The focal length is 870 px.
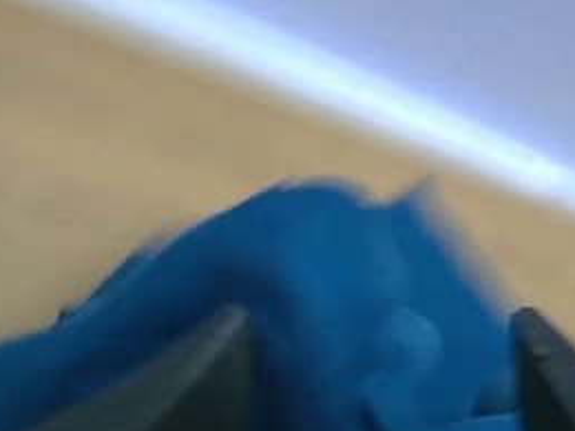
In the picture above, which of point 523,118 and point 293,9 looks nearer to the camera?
point 293,9

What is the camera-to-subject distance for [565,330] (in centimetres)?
55.0

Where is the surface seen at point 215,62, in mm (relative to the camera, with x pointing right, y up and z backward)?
(-42, 93, -539)

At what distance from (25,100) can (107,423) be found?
0.40m

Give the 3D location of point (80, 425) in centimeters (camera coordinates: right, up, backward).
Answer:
(-2.2, -2.3, -9.8)

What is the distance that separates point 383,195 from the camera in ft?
1.77

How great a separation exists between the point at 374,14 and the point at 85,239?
0.26m

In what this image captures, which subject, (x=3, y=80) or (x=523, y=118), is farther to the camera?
(x=523, y=118)

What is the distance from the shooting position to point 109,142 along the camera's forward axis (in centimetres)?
47.7

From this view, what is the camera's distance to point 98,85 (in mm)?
493

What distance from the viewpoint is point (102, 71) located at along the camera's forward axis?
499 mm

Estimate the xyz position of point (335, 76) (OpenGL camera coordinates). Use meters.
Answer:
(0.033, 0.093, -0.579)

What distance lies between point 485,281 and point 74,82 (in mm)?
270

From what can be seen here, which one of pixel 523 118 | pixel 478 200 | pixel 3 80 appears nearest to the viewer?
pixel 3 80

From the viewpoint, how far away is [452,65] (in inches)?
23.87

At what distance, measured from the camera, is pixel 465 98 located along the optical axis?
0.62 meters

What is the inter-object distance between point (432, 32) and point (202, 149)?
7.46 inches

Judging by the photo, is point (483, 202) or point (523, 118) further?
point (523, 118)

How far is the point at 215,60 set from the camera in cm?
54.0

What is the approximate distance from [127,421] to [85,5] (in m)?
0.45

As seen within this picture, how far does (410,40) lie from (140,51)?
0.613 feet

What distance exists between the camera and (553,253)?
58.3cm

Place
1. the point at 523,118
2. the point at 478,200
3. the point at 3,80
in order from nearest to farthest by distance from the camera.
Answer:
the point at 3,80 → the point at 478,200 → the point at 523,118
